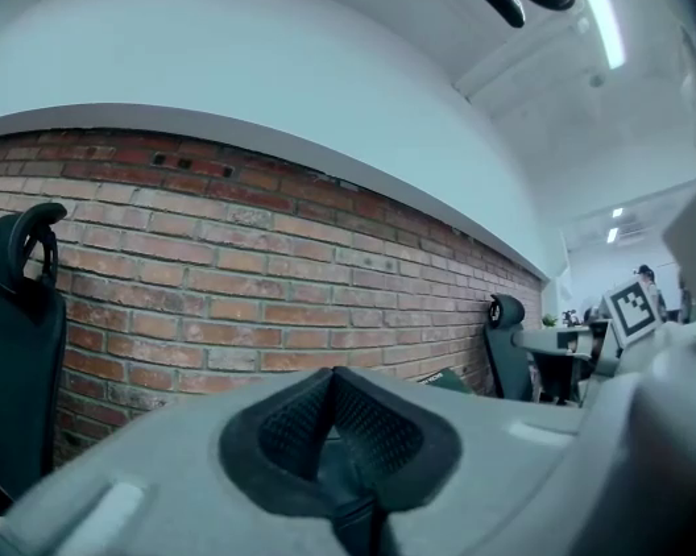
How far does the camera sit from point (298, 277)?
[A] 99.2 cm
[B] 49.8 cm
[B] 49.8 cm
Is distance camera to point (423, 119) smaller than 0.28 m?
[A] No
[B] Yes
[A] No
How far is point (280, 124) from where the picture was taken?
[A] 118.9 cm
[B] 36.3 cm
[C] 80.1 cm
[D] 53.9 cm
[B] 36.3 cm
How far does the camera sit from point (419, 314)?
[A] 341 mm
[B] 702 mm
[B] 702 mm
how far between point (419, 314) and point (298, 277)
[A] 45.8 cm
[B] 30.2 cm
[A] 45.8 cm
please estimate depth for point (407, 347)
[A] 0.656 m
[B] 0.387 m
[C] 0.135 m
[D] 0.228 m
[A] 0.656 m
